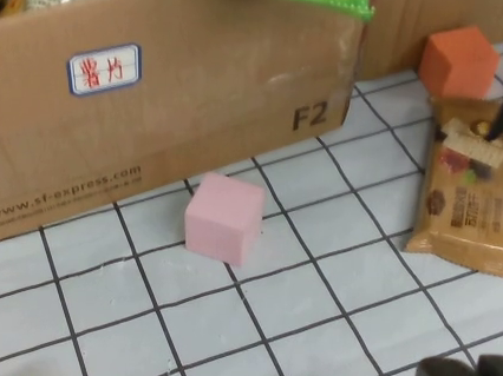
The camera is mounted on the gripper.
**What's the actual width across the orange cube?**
52 mm

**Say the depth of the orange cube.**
482 mm

